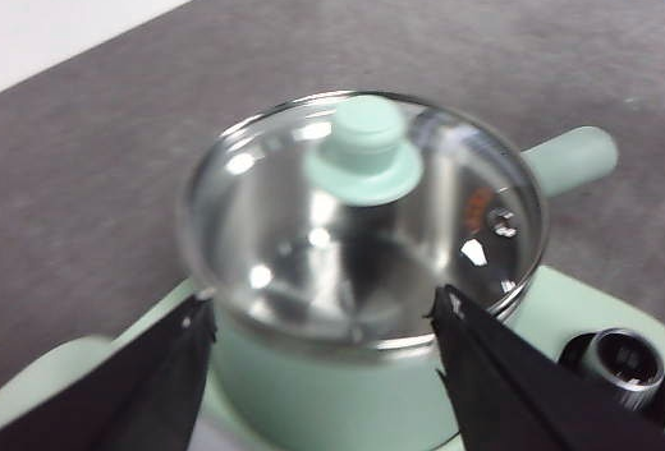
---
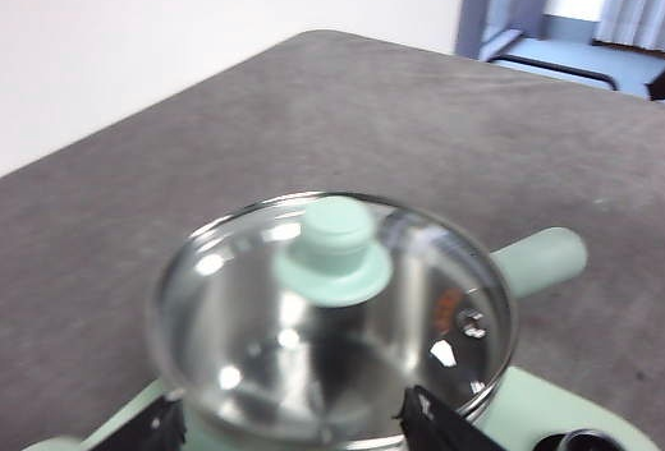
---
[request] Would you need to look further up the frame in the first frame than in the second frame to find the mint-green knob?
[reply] yes
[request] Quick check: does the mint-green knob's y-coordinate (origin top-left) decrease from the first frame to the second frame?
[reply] no
